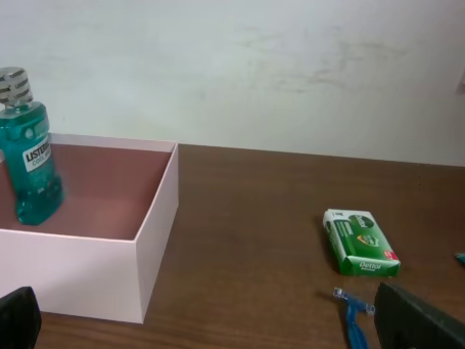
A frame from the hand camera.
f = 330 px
Operator: Suppose the green packet located at (361, 243) moved straight down the image without any sideways drift. Would it end up in the right half of the frame?
Robot: Yes.
Operator: Would a person facing the camera see the teal mouthwash bottle located at (28, 155) to the right of the green packet located at (361, 243)?
Robot: Yes.
